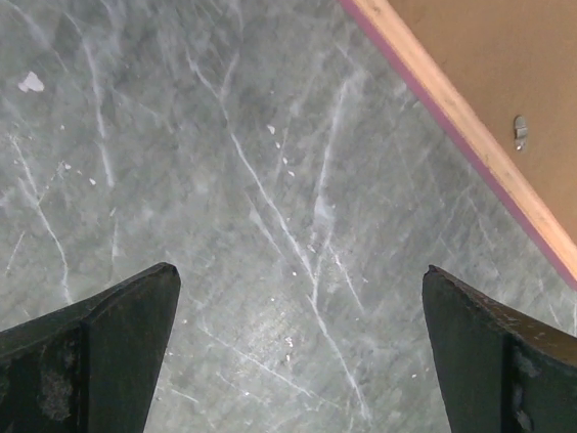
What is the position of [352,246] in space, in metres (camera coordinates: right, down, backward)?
(0.044, 0.020, -0.299)

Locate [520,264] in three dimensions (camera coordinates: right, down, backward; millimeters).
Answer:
(173, 36, -318)

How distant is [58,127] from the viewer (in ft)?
0.86

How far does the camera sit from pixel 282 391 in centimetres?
31.5

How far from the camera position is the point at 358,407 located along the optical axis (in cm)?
32.7

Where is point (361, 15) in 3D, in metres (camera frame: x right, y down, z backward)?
(0.044, -0.120, -0.263)

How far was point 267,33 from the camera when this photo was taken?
264 mm

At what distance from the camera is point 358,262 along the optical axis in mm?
302

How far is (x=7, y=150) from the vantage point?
0.26 m

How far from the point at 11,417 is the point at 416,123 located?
0.27 metres

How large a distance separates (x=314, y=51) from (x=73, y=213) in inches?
6.90

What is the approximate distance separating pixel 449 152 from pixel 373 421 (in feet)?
0.68

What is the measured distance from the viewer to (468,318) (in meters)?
0.10

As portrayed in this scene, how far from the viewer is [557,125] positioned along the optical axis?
0.29 meters

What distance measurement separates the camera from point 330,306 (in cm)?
30.6

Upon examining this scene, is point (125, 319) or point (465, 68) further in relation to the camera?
point (465, 68)

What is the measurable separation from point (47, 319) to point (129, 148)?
186 millimetres

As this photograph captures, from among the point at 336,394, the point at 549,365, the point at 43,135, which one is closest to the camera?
the point at 549,365

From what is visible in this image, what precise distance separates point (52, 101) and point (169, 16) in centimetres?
8.2

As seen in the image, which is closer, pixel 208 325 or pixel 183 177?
pixel 183 177

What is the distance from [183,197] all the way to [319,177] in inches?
3.40

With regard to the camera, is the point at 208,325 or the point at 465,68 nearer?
the point at 465,68

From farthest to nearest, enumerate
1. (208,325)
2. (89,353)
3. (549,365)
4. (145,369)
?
1. (208,325)
2. (145,369)
3. (89,353)
4. (549,365)
